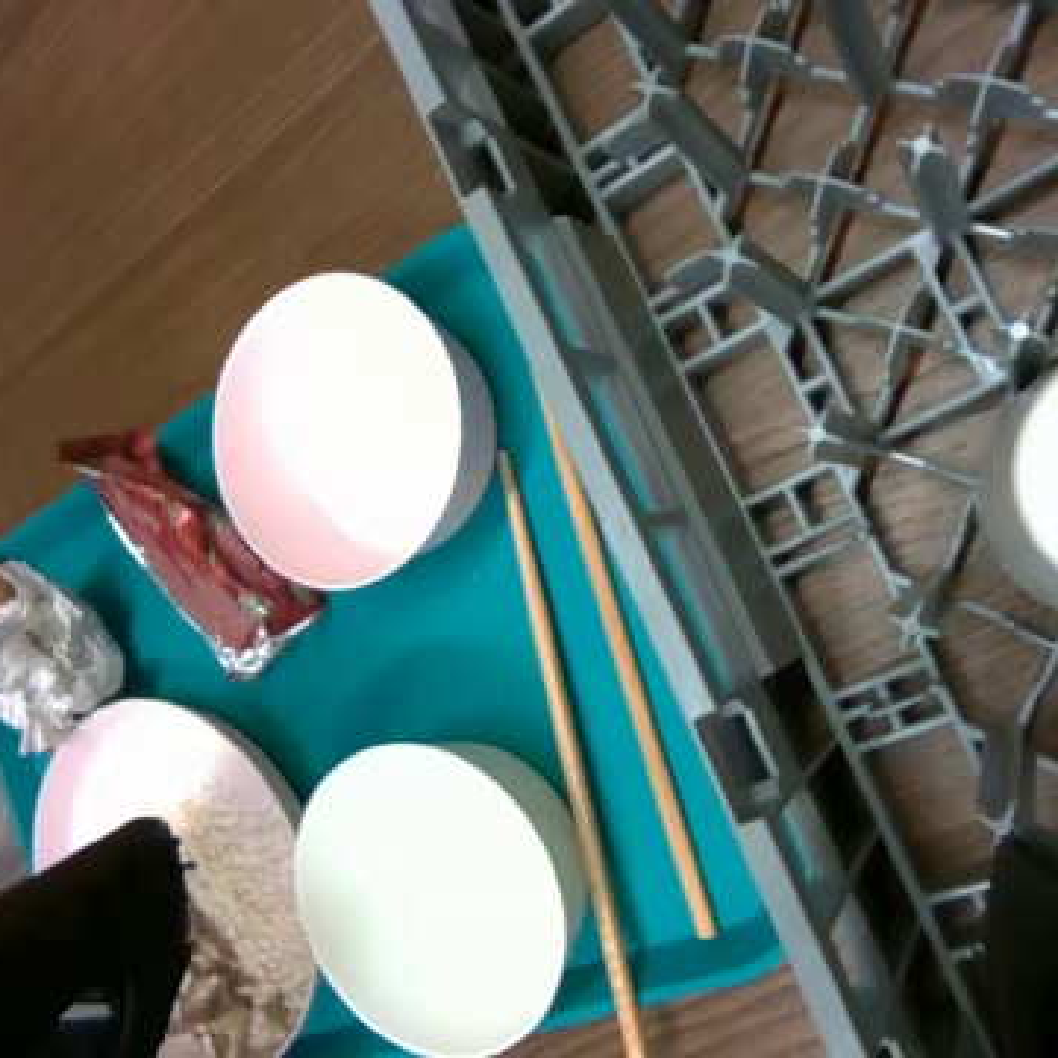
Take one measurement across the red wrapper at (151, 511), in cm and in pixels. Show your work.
Physical span ~ 13.2 cm
Edge pixels: (78, 438), (284, 644)
Span in pixels = sqrt((284 - 78)**2 + (644 - 438)**2) = 291 px
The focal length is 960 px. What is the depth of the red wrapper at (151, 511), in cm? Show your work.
Depth = focal length * physical span / span in pixels = 960 * 13.2 / 291 = 43.5 cm
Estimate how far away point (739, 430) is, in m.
0.343
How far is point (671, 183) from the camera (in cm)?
34.0
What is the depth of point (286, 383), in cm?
38.3
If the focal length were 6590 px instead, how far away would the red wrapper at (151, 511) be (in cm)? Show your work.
Depth = focal length * physical span / span in pixels = 6590 * 13.2 / 291 = 298.9 cm
